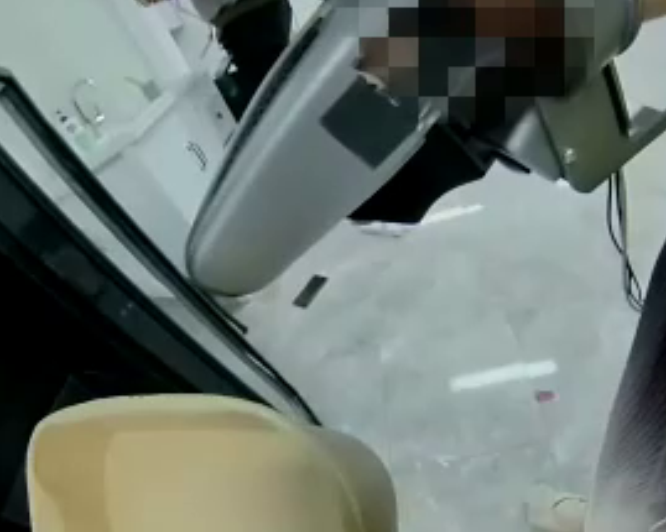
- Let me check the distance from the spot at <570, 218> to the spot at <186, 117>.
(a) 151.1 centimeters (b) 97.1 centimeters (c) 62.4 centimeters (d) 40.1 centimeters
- (a) 151.1 centimeters
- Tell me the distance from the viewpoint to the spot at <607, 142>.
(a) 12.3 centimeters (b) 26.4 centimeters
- (a) 12.3 centimeters
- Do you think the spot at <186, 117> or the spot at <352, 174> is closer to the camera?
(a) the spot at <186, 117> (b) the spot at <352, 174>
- (b) the spot at <352, 174>
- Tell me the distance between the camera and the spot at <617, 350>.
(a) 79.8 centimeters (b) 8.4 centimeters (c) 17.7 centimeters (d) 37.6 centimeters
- (a) 79.8 centimeters
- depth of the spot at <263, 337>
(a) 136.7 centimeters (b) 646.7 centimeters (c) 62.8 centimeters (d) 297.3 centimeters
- (a) 136.7 centimeters
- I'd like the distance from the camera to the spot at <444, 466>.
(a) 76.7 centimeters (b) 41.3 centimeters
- (a) 76.7 centimeters
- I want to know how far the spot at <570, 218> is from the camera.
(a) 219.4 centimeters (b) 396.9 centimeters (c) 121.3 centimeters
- (c) 121.3 centimeters
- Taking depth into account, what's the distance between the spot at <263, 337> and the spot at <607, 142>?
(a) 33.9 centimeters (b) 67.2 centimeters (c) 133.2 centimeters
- (c) 133.2 centimeters
